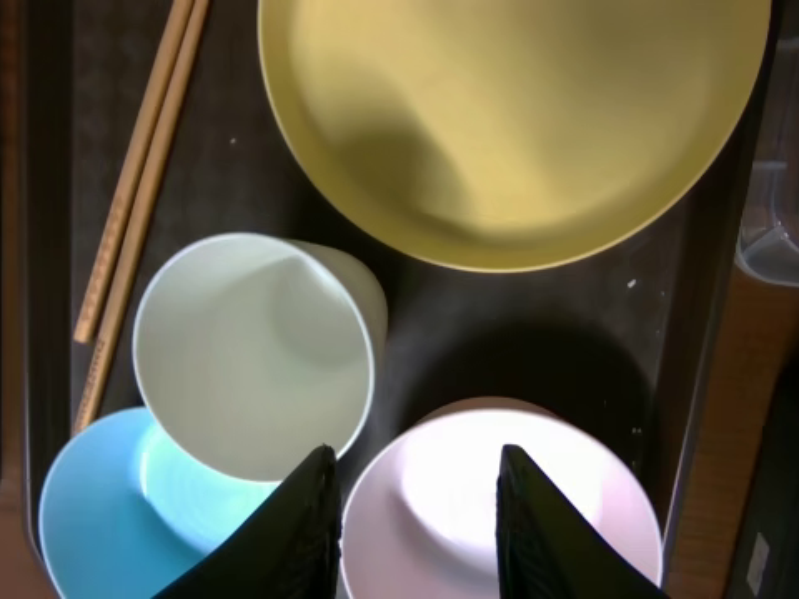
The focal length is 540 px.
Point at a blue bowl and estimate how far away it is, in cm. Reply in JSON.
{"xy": [140, 508], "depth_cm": 26.2}
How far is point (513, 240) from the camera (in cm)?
22.6
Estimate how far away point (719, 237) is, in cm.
21.8
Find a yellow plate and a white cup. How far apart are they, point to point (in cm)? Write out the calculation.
Yellow plate: pixel (503, 125), depth ≈ 22.2 cm
White cup: pixel (258, 340), depth ≈ 23.0 cm
Difference in the image plane ≈ 13.6 cm
Depth difference = 23.0 − 22.2 = 0.8 cm
Distance = √(difference in the image plane² + depth difference²) = √(13.6² + 0.8²) = 13.6 cm
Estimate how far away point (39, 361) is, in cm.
26.2
